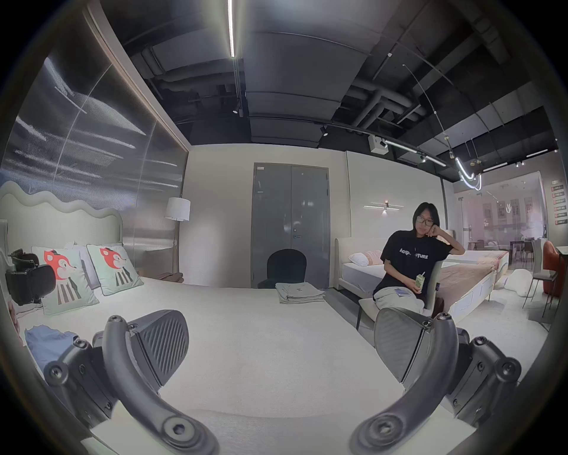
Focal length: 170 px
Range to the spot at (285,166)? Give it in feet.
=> 10.1
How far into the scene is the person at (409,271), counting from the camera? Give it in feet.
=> 3.2
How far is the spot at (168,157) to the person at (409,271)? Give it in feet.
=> 11.2
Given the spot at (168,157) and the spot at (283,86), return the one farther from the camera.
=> spot at (168,157)
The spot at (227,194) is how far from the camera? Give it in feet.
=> 9.6
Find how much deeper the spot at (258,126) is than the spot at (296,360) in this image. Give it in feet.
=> 6.8
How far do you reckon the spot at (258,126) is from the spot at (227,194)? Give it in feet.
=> 4.4
